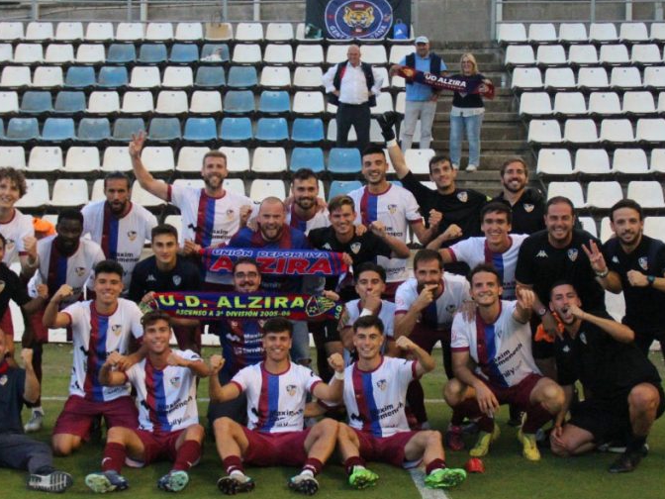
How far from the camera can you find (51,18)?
25.0m

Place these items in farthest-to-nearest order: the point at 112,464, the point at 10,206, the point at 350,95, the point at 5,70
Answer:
the point at 5,70, the point at 350,95, the point at 10,206, the point at 112,464

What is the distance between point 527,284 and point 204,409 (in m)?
3.19

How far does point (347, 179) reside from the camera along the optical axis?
15149mm

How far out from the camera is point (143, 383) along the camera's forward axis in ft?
24.5

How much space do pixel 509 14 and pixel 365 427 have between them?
15.8 meters

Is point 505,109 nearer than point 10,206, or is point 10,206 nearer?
point 10,206

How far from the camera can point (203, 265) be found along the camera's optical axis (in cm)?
851

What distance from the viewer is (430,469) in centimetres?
689

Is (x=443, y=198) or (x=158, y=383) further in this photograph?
(x=443, y=198)

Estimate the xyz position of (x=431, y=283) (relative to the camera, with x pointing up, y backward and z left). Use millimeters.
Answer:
(-247, -7849, -718)

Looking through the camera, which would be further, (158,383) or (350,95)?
(350,95)

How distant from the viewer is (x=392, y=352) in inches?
314

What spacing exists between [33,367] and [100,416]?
78 centimetres

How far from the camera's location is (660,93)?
17522mm

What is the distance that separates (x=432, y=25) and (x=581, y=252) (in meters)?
14.5

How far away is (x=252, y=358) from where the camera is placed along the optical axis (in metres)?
8.07

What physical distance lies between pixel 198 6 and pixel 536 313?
55.2 ft

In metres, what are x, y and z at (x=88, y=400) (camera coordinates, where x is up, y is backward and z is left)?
(-1.08, -7.67, 1.75)

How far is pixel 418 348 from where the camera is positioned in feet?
23.9

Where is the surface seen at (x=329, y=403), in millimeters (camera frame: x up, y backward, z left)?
(-1066, -7478, 25)

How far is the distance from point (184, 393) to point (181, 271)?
1.12 m

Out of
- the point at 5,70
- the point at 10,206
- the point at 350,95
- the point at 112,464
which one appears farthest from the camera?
the point at 5,70
